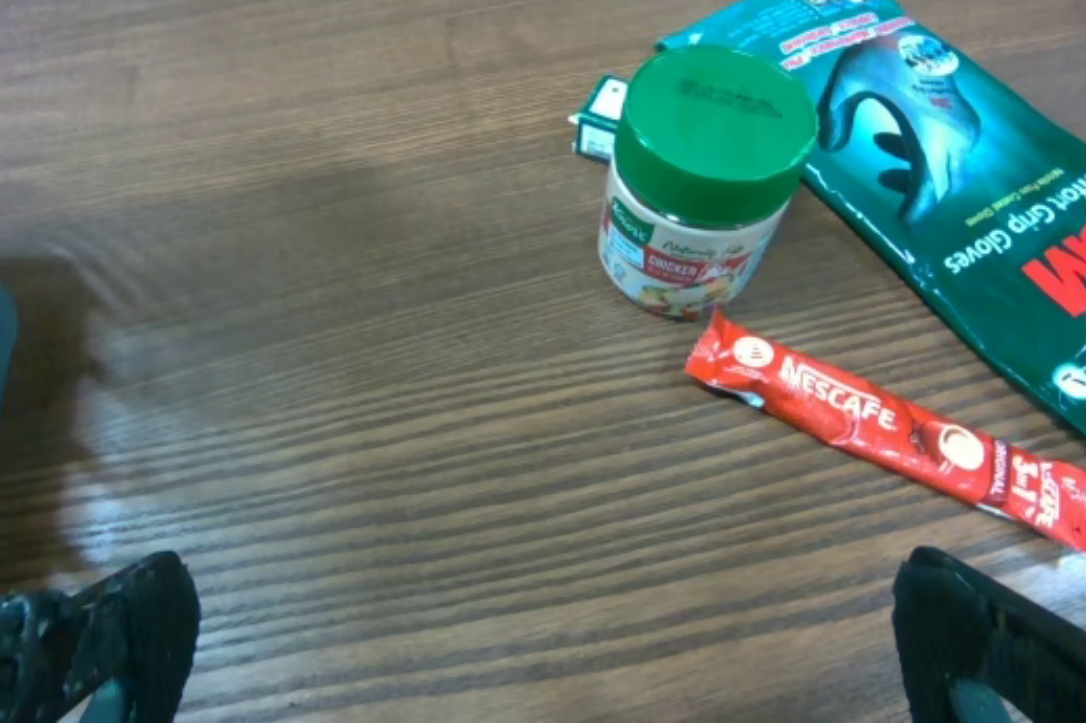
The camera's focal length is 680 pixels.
To grasp the lid, what opening width is needed in centimeters? Roughly is fine. Tell me briefly. -> Probably around 6cm.
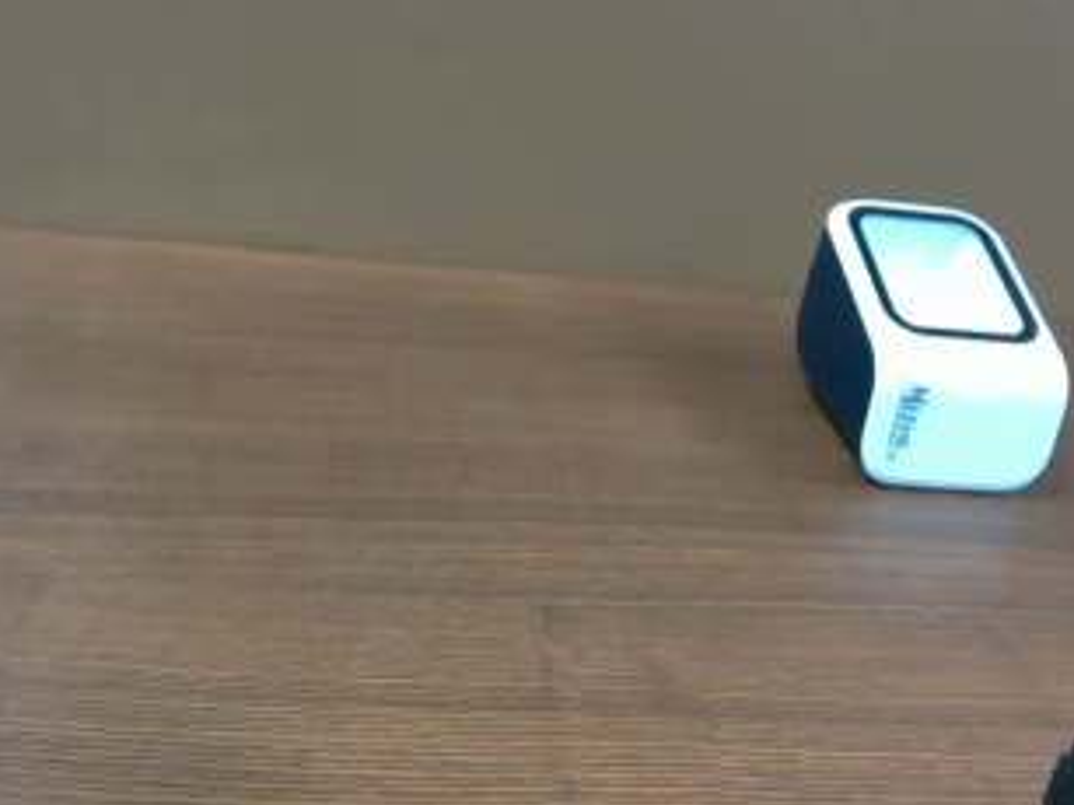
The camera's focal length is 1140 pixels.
To grasp the small box, what opening width is needed in centimeters? Roughly is fine. Tell me briefly. -> Probably around 11cm.
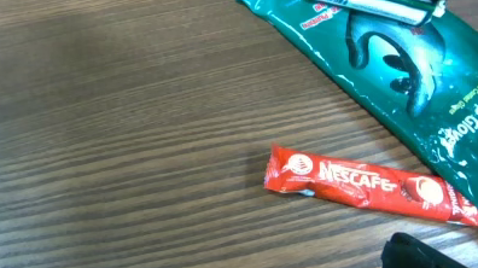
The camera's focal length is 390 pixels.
To grasp the red sachet, what opening width is needed in centimeters? Roughly is fine. Tell me briefly. -> Probably around 3cm.
